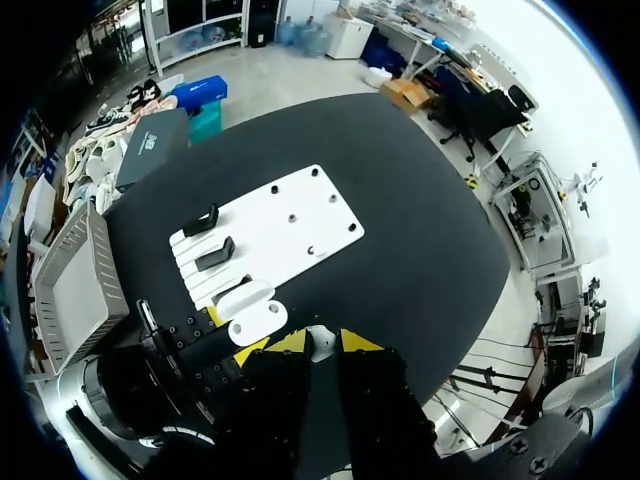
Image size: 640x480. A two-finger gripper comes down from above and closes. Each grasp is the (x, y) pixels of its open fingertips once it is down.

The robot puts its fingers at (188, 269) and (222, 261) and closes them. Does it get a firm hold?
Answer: No

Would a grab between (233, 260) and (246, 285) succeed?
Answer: No

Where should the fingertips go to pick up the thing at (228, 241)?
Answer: [[213, 247], [225, 271]]

